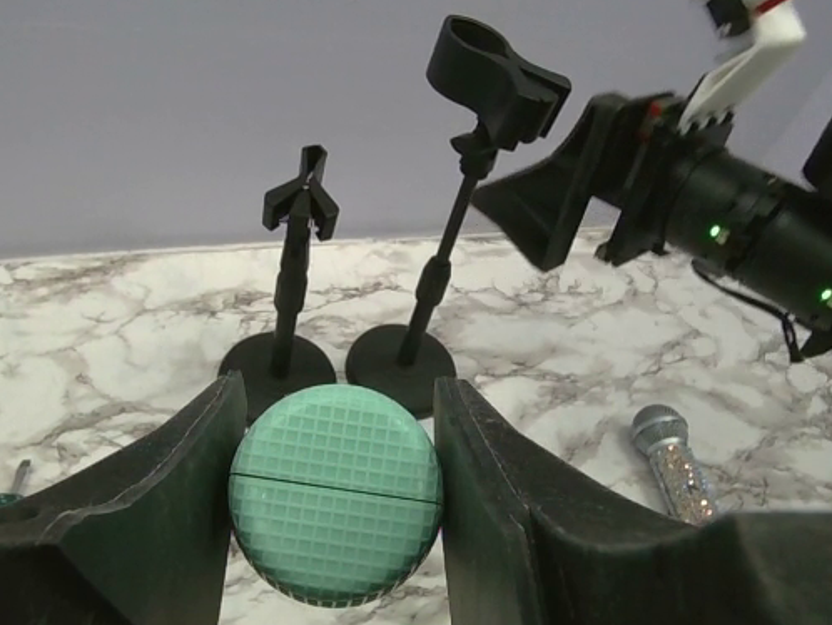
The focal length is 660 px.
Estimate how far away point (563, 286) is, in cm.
78.9
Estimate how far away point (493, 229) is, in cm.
83.5
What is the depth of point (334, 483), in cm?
10.9
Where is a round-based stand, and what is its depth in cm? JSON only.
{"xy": [373, 368], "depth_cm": 62.6}
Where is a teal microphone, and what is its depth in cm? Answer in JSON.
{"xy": [334, 473], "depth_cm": 10.9}
